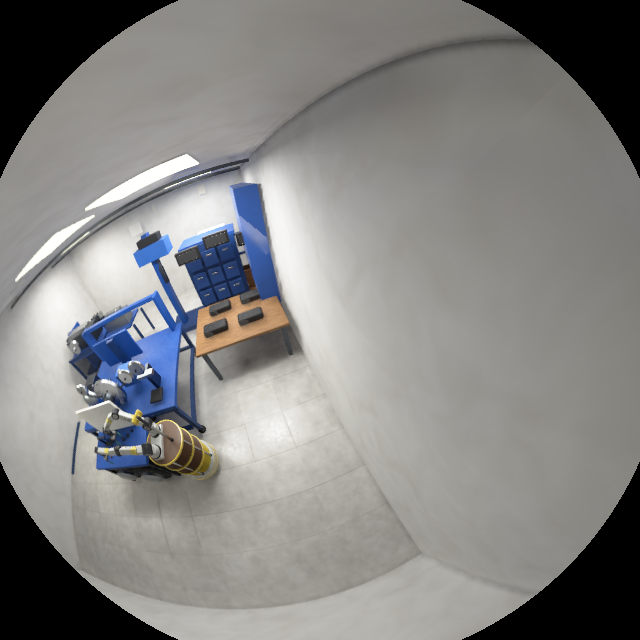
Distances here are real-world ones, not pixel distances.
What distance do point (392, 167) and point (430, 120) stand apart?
0.689ft

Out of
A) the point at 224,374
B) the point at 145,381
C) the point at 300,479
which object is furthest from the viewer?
the point at 224,374

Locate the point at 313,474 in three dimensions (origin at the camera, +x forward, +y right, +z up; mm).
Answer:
(2128, -81, -1916)

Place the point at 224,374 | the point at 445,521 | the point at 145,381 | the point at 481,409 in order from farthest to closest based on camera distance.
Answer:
the point at 224,374, the point at 145,381, the point at 445,521, the point at 481,409

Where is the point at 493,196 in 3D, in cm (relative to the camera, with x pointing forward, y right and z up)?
(27.6, 35.8, 25.5)

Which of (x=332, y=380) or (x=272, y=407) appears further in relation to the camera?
(x=272, y=407)

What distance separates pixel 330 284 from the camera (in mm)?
1357

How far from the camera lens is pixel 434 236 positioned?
48.3cm

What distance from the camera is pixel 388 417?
1.154m

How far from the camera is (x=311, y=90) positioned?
0.488 metres

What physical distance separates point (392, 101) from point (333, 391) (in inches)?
100.74

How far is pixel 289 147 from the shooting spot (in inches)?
43.90

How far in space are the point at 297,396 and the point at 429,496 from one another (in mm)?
2385

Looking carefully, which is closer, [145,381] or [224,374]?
[145,381]

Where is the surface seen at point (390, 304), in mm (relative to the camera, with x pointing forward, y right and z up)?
(806, 281, 62)

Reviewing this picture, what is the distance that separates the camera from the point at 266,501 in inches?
72.93

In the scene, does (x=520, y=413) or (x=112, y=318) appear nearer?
(x=520, y=413)

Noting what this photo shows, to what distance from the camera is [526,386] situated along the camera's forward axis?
31.3 centimetres

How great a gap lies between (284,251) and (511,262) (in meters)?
2.333

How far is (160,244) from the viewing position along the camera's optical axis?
292.9 cm

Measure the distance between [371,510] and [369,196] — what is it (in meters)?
2.901

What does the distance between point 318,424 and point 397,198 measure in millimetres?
2791

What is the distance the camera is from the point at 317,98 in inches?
23.09
